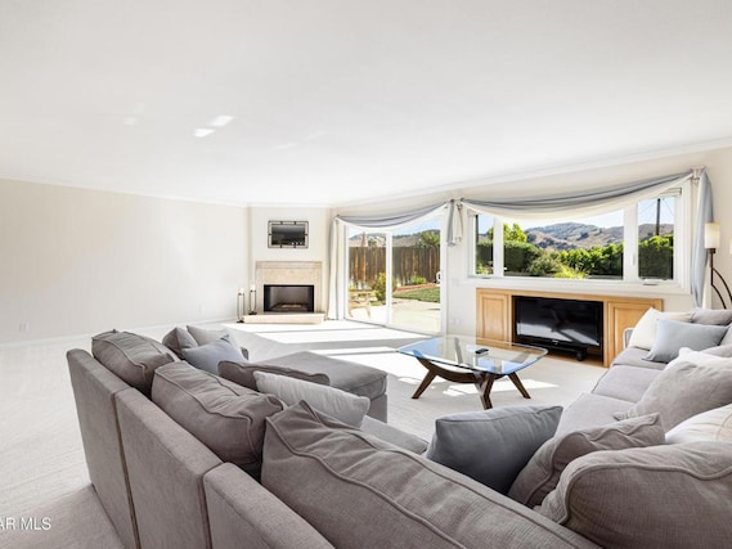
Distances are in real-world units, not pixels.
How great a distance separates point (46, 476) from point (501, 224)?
212 inches

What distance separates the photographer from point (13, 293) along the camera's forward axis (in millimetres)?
5547

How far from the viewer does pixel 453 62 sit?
8.01ft

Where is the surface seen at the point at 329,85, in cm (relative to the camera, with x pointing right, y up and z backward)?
(-24, 125, -277)

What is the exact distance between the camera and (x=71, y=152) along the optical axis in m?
4.37

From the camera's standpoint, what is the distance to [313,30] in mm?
2124

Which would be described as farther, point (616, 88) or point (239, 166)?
point (239, 166)

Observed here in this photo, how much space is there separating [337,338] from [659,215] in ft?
14.1

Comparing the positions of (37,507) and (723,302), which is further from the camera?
(723,302)

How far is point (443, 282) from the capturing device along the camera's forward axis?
6370 millimetres

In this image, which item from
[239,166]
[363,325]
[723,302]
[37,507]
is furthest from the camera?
[363,325]

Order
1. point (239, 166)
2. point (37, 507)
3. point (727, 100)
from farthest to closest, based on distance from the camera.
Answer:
point (239, 166) → point (727, 100) → point (37, 507)

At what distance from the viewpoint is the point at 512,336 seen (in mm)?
5503

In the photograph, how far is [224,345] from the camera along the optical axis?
2.49 metres

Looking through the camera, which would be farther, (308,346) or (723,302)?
(308,346)

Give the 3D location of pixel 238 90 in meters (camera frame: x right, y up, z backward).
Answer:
(-0.87, 1.25, -2.85)

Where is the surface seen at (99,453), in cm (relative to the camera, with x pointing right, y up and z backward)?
(-120, -80, -189)

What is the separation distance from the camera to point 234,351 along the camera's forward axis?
2.53 metres

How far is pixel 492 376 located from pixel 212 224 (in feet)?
20.0

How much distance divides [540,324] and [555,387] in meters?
1.59

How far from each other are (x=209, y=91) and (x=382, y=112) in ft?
4.14

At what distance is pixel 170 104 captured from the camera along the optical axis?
308 centimetres

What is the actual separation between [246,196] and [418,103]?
4786 mm
